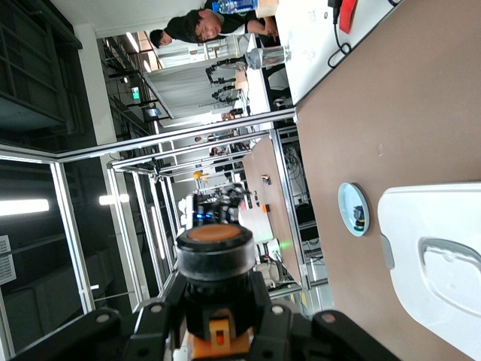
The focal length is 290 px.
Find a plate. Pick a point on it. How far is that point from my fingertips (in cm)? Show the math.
Where the fingertips would meet: pixel (223, 287), depth ≈ 16.4 cm
Plate: pixel (353, 204), depth ≈ 97.5 cm
Forward = object depth - fingertip depth = 97.5 - 16.4 = 81.1 cm
Right of the fingertips ≈ 38.4 cm
Down from the fingertips ≈ 1.8 cm
Total distance = sqrt(forward^2 + right^2 + down^2) = sqrt(81.1^2 + 38.4^2 + 1.8^2) = 89.7 cm
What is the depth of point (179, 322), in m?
0.13
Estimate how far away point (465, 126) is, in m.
0.50
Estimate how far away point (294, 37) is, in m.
1.21
